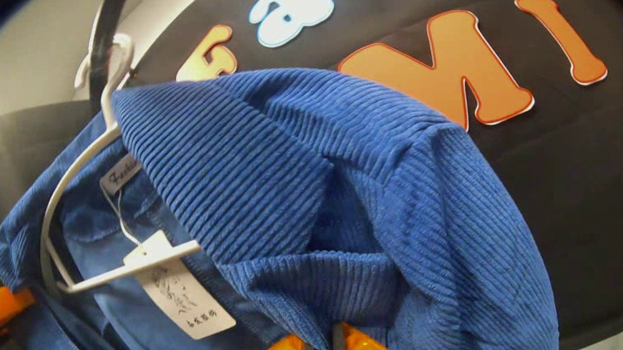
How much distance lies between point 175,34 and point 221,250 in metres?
1.138

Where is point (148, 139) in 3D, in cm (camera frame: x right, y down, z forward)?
(-7.2, -2.1, 10.2)

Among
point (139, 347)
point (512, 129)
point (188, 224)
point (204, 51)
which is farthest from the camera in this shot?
point (204, 51)

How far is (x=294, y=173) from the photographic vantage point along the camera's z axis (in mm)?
116

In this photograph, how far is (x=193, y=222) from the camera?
0.098 metres

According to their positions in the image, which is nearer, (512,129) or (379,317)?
(379,317)

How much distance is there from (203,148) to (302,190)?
4.8 cm

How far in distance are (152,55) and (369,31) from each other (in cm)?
92.0

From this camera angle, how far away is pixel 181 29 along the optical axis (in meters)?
0.819

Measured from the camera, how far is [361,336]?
10.5cm

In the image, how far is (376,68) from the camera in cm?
55.0

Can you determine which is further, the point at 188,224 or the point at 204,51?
the point at 204,51

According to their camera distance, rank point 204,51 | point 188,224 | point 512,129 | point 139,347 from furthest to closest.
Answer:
1. point 204,51
2. point 512,129
3. point 139,347
4. point 188,224

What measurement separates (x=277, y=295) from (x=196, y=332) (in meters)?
0.102

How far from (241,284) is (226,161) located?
0.191 ft

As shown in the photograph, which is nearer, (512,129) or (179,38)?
(512,129)

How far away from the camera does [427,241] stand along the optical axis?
0.100 metres

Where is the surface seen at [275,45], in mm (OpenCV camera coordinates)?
(-100, -416, 658)

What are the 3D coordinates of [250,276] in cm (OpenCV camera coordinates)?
(-2.5, 4.5, 9.7)

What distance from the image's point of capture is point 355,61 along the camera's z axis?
0.566 m

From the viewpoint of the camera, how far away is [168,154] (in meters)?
0.102

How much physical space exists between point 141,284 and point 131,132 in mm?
120

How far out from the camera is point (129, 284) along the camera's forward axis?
151 mm
